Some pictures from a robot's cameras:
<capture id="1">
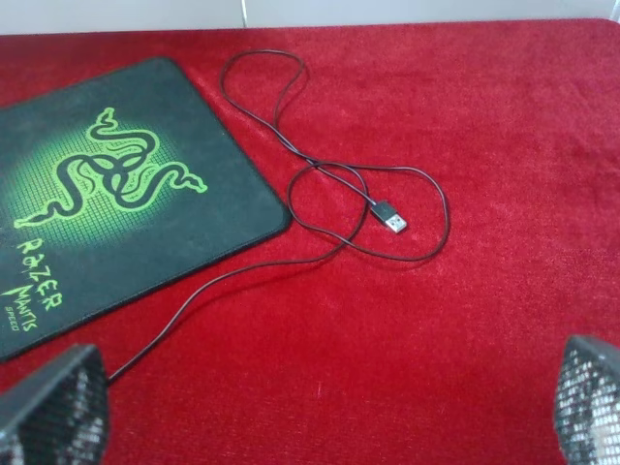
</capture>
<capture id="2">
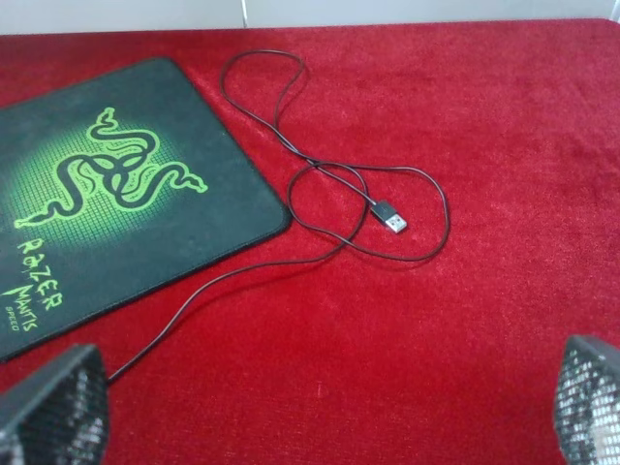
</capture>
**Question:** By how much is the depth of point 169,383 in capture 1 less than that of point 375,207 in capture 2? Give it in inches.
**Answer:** 3.1 in

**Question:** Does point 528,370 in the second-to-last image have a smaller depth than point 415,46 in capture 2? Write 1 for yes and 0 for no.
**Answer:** 1

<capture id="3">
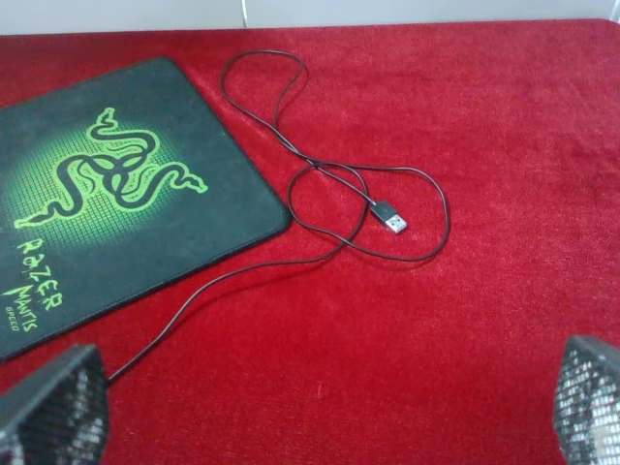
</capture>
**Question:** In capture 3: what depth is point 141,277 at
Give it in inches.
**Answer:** ~17.2 in

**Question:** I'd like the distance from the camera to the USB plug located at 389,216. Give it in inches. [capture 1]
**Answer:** ~18.1 in

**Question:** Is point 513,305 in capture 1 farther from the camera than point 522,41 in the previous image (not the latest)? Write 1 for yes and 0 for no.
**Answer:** 0

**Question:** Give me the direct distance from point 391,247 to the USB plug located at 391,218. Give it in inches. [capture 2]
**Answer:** ~1.0 in

